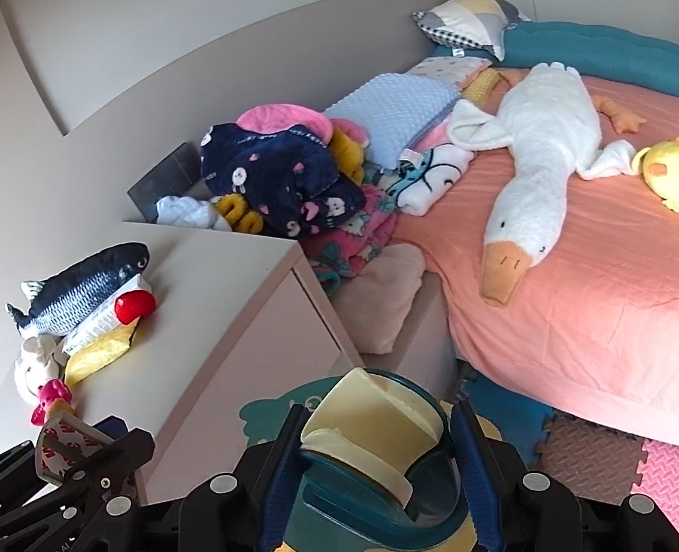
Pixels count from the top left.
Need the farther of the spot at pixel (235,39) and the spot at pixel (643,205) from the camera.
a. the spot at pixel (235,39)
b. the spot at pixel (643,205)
a
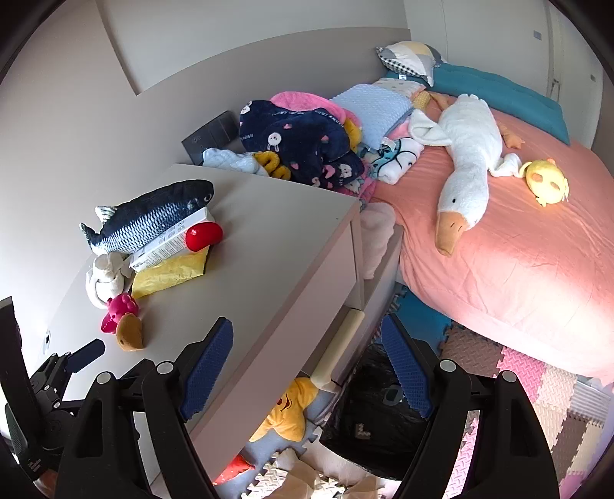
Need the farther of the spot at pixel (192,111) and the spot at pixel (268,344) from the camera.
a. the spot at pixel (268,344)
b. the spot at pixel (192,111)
b
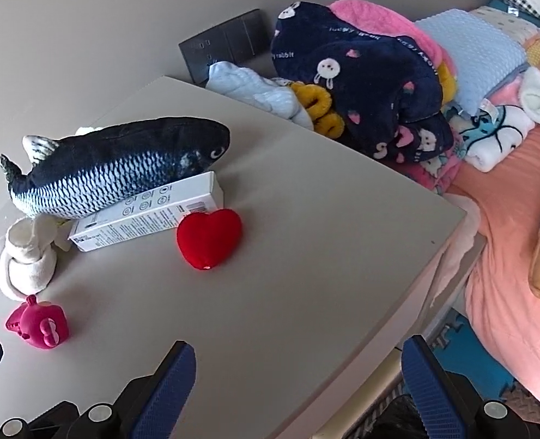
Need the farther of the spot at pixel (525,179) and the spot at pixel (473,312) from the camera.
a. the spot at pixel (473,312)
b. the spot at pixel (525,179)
a
